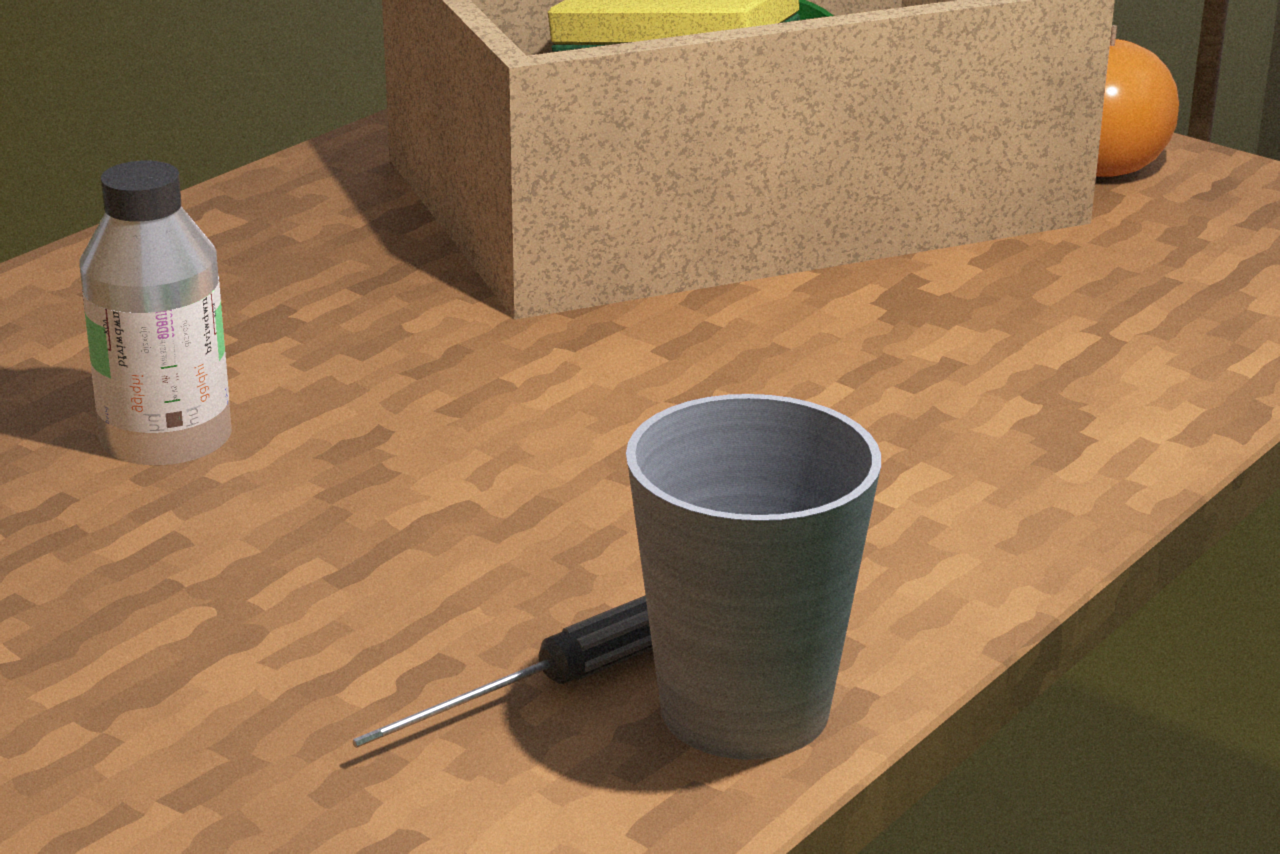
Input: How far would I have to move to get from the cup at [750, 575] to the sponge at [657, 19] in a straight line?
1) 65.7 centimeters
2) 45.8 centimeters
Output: 2
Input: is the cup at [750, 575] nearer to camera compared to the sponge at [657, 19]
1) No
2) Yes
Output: 2
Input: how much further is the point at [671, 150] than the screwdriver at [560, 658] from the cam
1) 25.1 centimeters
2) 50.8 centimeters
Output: 1
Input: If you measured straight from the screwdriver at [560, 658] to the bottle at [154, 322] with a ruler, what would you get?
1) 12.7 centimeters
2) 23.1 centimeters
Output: 2
